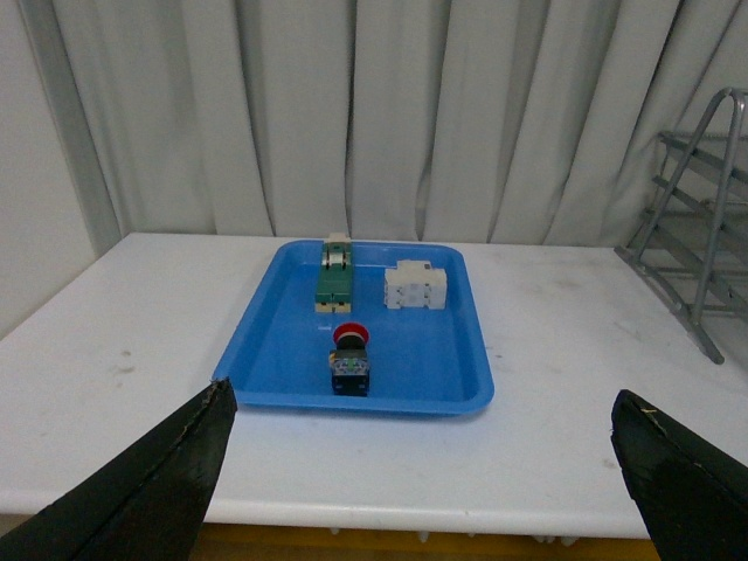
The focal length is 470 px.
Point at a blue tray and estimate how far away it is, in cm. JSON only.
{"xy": [427, 353], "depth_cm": 52.4}
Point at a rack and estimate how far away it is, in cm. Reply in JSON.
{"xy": [699, 275], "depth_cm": 55.5}
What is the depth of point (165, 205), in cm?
73.8
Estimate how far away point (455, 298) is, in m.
0.591
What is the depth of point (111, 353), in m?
0.515
